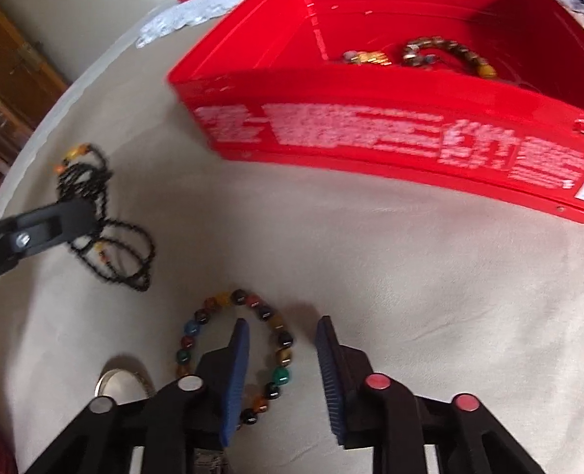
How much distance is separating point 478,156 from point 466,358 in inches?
3.37

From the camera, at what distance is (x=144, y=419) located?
61mm

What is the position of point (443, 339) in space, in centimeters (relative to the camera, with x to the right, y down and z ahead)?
(6.3, 4.2, 10.9)

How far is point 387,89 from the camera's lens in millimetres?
102

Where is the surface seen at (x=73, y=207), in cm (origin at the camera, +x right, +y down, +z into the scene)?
(-10.1, -1.5, 11.2)

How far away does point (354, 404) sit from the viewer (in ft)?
0.234

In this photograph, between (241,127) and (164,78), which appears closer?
(241,127)

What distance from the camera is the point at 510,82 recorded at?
0.518ft

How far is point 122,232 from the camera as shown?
19.1 centimetres

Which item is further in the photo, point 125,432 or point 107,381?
point 107,381

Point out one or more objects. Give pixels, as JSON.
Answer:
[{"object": "multicoloured bead bracelet", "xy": [282, 375]}]

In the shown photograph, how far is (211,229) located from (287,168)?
0.184ft

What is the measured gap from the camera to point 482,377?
0.096 metres

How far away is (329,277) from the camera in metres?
0.136

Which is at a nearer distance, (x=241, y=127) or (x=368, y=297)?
(x=368, y=297)

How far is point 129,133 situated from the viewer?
0.842 ft

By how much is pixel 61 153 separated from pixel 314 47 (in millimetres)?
353

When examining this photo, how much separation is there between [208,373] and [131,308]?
0.104m
